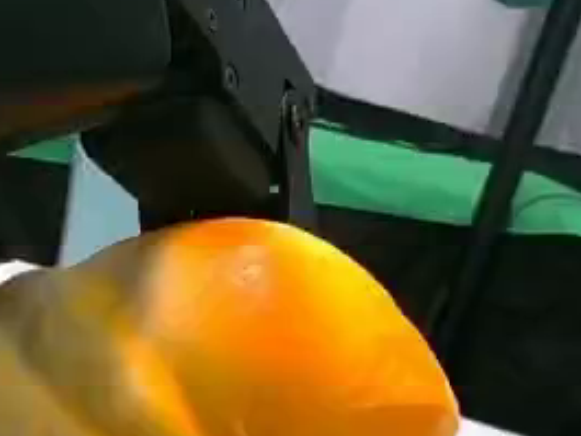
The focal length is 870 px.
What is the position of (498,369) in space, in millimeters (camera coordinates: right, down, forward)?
(158, 117, 676)

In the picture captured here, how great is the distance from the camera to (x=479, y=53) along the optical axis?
1.59 m

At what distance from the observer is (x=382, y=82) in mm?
1584

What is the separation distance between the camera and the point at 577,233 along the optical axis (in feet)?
2.23

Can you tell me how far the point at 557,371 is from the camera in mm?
666

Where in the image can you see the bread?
[176,371]

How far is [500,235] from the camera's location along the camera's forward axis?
0.69m

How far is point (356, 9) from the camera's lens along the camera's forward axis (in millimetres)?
1557

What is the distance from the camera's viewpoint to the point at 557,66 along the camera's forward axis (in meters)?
0.66

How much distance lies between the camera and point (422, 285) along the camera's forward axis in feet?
2.31
